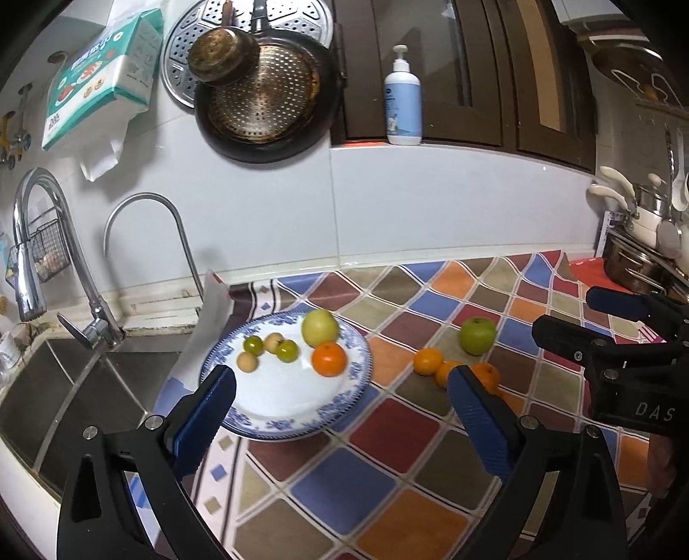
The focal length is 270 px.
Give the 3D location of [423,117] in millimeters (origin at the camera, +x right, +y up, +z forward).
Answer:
(155, 330, 402)

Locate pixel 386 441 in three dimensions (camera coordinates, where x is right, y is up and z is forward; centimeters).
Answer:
(4.3, -14.3, 22.3)

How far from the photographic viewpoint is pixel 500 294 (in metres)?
0.422

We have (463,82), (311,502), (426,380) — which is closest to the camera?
(311,502)

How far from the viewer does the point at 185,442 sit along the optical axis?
0.062 m

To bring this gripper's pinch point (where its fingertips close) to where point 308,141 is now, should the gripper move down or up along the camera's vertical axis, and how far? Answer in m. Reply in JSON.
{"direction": "up", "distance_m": 0.259}

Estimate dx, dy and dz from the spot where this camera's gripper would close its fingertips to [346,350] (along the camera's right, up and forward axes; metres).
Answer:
(0.006, -0.039, 0.202)

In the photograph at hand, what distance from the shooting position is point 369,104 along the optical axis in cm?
38.6

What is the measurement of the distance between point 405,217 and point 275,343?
0.294m

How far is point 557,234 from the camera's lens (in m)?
0.462

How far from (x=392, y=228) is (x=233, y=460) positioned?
41.3 centimetres

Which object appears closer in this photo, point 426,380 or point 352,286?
point 426,380

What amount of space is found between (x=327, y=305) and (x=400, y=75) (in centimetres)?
40.9

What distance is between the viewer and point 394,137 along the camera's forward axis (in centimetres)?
38.0

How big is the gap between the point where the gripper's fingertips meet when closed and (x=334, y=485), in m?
0.145

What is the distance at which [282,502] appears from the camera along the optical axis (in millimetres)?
172

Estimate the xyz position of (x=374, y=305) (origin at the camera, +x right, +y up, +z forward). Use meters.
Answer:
(0.054, -0.020, 0.427)

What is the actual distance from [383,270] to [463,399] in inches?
14.46

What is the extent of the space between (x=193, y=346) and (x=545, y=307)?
22.58 inches

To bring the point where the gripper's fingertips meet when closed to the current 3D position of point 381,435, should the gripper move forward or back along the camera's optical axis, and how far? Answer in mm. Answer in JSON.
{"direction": "forward", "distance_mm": 100}

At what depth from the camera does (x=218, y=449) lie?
0.216 metres

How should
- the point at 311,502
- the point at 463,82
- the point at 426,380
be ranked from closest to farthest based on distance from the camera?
the point at 311,502, the point at 426,380, the point at 463,82

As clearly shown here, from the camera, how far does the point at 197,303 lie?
463 mm

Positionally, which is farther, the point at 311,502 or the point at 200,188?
the point at 200,188

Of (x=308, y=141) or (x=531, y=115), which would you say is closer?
(x=308, y=141)

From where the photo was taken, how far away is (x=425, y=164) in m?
0.388

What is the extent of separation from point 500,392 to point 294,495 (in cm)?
24.3
